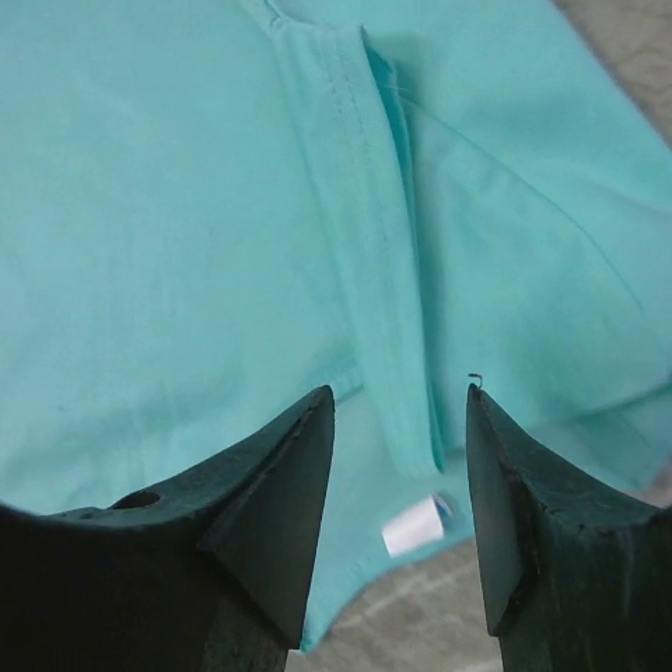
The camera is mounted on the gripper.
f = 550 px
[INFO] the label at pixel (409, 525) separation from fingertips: 3.9 in
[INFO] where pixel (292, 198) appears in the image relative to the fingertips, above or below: above
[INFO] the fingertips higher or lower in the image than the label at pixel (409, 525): higher
